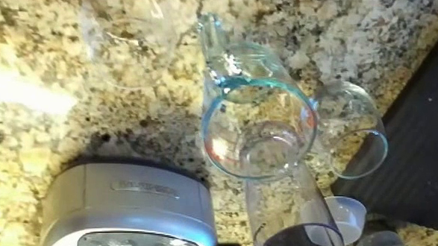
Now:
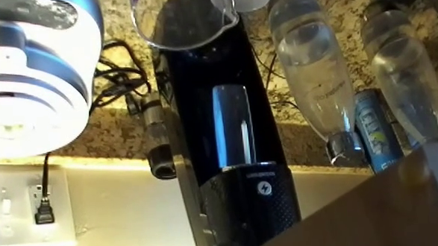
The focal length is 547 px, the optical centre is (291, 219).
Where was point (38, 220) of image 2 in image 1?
out of view
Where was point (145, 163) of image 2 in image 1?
out of view
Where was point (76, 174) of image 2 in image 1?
out of view
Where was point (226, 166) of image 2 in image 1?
out of view
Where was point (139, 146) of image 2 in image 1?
out of view
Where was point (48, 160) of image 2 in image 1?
out of view
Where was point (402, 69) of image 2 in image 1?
out of view
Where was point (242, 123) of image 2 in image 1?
out of view
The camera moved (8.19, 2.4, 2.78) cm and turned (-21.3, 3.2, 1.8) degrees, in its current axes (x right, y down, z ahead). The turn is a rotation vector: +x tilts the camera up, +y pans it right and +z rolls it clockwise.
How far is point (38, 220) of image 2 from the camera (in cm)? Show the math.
In image 1: out of view, so can't triangulate
Depth by eye ≈ 77.6 cm
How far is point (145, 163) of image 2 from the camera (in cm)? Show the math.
In image 1: out of view, so can't triangulate
Depth by eye ≈ 91.0 cm
